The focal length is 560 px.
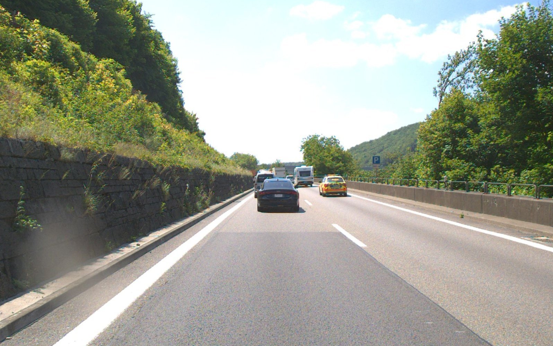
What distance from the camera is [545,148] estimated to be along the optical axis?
23205mm

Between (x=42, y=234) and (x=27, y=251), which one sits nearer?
(x=27, y=251)

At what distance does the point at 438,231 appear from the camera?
15.8 metres

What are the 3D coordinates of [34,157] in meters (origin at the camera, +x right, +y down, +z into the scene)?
(-3.62, -0.22, 8.35)

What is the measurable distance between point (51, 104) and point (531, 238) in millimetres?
12354

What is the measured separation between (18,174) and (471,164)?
35730 millimetres

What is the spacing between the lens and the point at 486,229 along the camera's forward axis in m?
16.4

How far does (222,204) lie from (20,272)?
2237 cm

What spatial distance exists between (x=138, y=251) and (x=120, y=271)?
1.70m

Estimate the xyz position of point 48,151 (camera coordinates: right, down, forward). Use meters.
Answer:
(-3.68, -0.34, 9.00)

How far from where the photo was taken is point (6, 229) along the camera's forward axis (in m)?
6.78

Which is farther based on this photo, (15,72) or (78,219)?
(15,72)

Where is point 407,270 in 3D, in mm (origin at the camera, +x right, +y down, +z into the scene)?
(2183, 1554, 9366)

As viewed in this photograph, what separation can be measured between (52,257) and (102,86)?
1940 centimetres

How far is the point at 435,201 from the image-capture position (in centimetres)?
2654

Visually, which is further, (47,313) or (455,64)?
(455,64)

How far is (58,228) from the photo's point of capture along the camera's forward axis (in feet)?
27.4

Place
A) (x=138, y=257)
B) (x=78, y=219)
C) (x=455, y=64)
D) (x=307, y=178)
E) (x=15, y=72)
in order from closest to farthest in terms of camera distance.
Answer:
(x=78, y=219) → (x=138, y=257) → (x=15, y=72) → (x=455, y=64) → (x=307, y=178)

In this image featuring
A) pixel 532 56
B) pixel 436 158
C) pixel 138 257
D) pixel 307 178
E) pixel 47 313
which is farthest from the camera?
pixel 307 178

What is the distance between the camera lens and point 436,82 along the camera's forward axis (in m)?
50.4

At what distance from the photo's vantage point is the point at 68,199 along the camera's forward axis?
928cm

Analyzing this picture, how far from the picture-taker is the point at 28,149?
27.1ft

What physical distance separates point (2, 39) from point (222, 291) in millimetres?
11809
